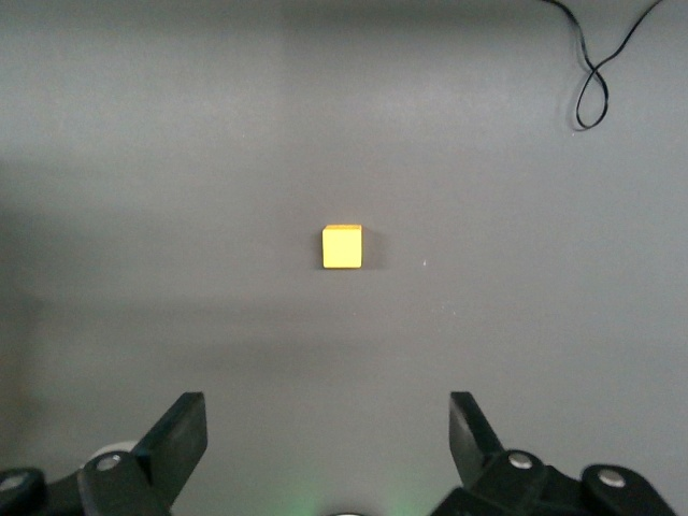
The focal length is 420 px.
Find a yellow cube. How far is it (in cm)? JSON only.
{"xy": [342, 239], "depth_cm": 54.4}
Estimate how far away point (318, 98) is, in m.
0.554
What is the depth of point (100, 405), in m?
0.666
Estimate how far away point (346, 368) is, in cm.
63.2
